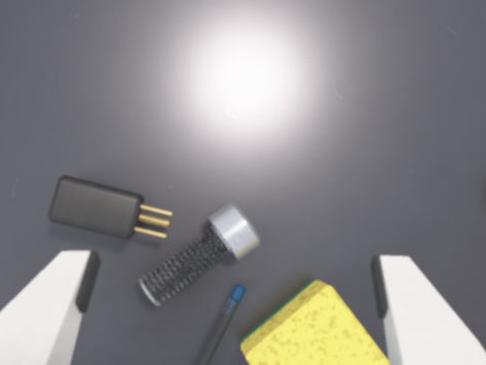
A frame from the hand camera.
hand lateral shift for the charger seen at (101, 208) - left 7.9 centimetres
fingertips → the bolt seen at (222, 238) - 14.8 centimetres
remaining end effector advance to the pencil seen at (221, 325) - 6.6 centimetres
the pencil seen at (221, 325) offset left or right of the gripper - left 1.9 centimetres
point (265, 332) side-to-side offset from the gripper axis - right 0.8 centimetres
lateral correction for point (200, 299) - left
